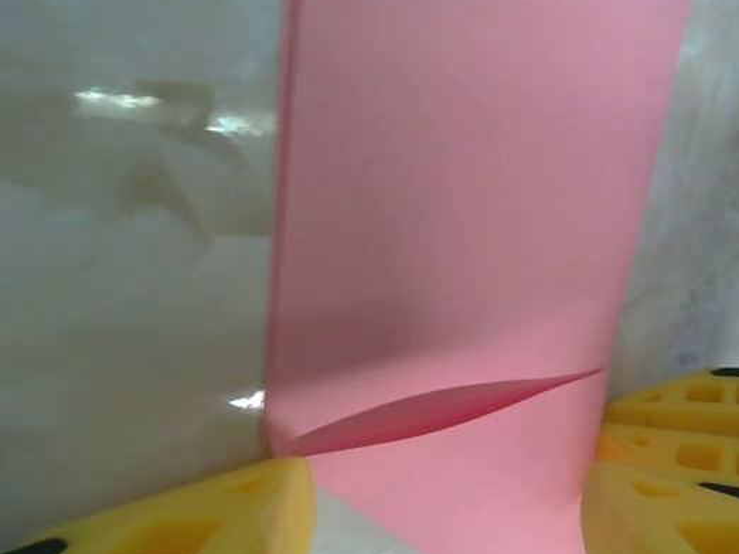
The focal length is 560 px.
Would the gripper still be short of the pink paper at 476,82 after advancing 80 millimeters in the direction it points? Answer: No.
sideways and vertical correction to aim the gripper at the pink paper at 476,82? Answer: Right: 5 millimeters, then up: 61 millimeters.
